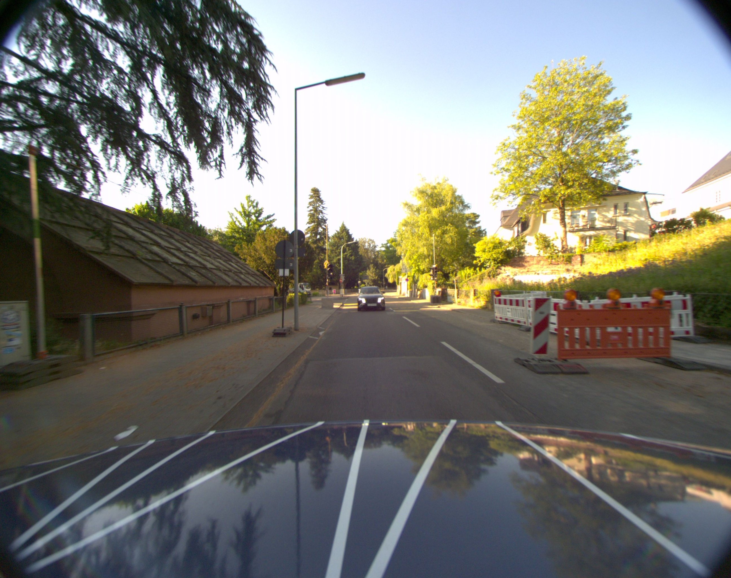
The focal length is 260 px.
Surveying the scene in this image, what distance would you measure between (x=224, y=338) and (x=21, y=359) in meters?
4.22

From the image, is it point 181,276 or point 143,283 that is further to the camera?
point 181,276

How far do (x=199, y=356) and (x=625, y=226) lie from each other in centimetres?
3873

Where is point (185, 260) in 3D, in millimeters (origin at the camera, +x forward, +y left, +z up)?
(11345, 8008, 1365)

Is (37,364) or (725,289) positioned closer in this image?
(37,364)

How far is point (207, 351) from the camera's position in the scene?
6.51 metres

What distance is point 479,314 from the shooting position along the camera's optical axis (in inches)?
587

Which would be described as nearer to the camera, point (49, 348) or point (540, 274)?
point (49, 348)

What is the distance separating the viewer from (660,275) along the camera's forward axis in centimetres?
1023

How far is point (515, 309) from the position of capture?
906 centimetres

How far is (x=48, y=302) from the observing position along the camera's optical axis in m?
7.24

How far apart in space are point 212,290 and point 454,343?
9.82 metres

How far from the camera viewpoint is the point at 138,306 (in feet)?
23.5

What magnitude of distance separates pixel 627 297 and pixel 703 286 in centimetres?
190

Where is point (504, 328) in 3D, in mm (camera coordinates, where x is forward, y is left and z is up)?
(10080, -5416, -1435)

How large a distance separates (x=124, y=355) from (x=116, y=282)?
2.34m

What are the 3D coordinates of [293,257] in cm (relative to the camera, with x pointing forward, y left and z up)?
(874, 251, 115)

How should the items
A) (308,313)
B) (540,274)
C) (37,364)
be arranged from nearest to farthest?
(37,364) → (308,313) → (540,274)

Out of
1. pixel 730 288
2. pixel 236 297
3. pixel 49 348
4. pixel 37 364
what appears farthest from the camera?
pixel 236 297

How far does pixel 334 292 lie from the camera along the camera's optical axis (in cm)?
6346

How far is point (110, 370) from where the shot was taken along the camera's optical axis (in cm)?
498

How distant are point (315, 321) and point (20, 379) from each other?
30.0 ft

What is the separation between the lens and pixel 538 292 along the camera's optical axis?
11.7 m
